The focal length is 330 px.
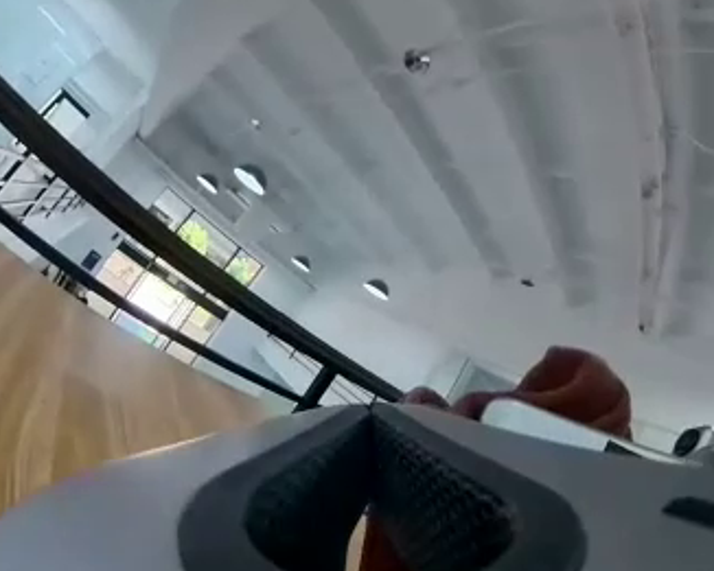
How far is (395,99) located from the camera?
11.655 ft

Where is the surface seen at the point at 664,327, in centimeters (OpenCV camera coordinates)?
(452.9, 74.7, 386.8)

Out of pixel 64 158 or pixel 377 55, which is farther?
pixel 377 55

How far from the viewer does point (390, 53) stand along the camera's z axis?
3.05 meters

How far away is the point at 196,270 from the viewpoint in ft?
3.05

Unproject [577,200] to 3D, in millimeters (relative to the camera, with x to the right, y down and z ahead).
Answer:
(2488, -919, 3237)

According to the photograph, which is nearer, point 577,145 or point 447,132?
point 577,145

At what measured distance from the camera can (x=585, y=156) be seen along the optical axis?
269.6 centimetres

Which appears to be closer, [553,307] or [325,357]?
[325,357]

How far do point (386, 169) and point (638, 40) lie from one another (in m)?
3.52

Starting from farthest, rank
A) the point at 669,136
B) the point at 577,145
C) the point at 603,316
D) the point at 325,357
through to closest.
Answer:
the point at 603,316
the point at 577,145
the point at 669,136
the point at 325,357

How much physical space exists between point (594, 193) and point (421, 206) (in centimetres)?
249.6

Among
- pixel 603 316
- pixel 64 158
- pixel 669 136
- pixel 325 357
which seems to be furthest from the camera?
pixel 603 316

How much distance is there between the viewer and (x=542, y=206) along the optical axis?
367.4 cm

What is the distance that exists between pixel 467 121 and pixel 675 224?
247.9cm

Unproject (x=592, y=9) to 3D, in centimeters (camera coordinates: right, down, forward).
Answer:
(166.3, -189.9, 154.5)

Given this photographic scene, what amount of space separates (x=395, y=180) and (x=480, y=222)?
1408mm

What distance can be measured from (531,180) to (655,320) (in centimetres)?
300.0

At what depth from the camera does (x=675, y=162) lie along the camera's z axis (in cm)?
205.3

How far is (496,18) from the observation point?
208.1cm

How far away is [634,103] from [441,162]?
7.883 ft

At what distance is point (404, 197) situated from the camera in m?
4.98

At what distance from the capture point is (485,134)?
3.29 metres
